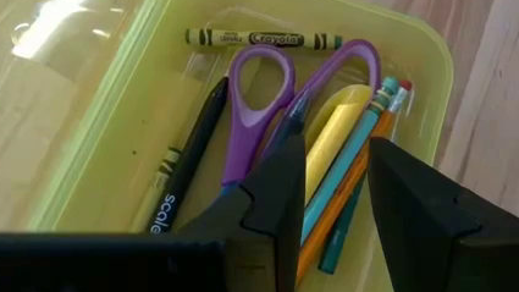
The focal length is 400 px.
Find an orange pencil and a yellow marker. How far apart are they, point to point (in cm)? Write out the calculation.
Orange pencil: at (316, 238), depth ≈ 18.0 cm
Yellow marker: at (341, 111), depth ≈ 18.4 cm
Difference in the image plane ≈ 5.9 cm
Depth difference = 18.4 − 18.0 = 0.4 cm
Distance = √(difference in the image plane² + depth difference²) = √(5.9² + 0.4²) = 5.9 cm
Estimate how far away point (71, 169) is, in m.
0.160
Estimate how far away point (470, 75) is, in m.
0.221
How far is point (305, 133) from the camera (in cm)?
18.9
